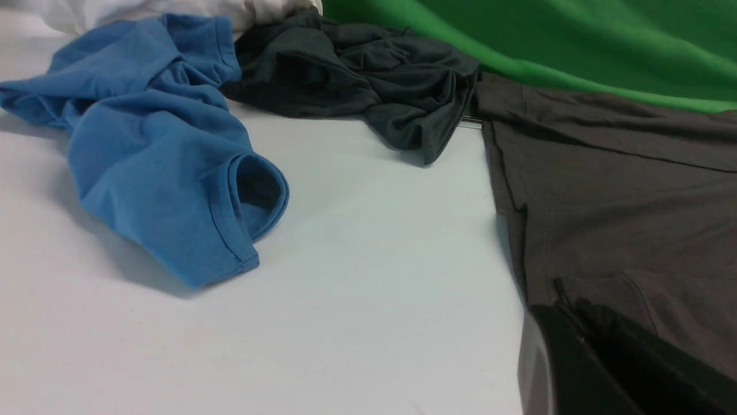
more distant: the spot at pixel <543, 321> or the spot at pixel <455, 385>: the spot at pixel <455, 385>
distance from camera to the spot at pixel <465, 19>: 601 millimetres
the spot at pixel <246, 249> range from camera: 322 millimetres
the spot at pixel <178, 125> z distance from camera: 357 millimetres
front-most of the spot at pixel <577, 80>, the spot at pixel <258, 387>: the spot at pixel <258, 387>
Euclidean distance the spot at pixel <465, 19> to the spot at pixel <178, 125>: 380 millimetres
